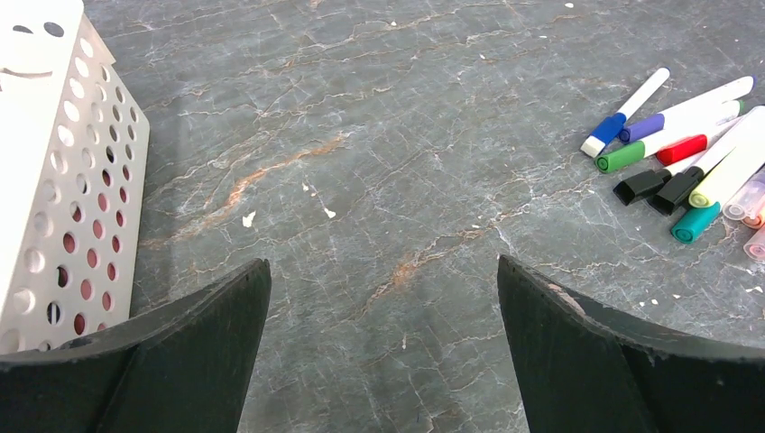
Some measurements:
- I need the approach-axis distance from the fingertips to the caps at (622,159). Tell me briefly.
- 10.2 cm.
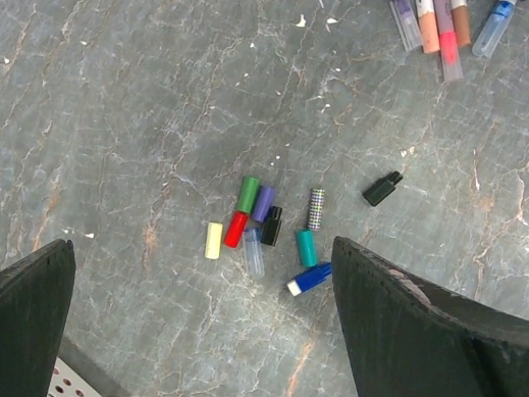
- I need the approach-axis distance from the fingertips to the loose caps at (266,224). Tell me briefly.
- 13.7 cm.
